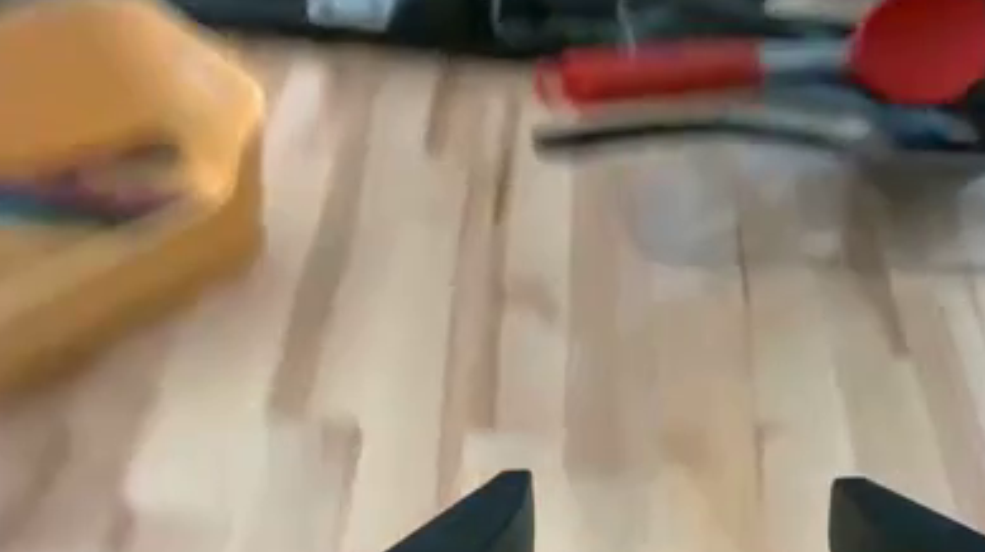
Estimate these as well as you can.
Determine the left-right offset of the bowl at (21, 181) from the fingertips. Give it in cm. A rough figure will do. 27 to the left
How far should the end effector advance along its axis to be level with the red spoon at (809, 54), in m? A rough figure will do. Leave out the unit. 0.36
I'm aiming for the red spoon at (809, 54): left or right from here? right
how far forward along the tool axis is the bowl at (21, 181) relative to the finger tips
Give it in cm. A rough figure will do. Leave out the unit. 26
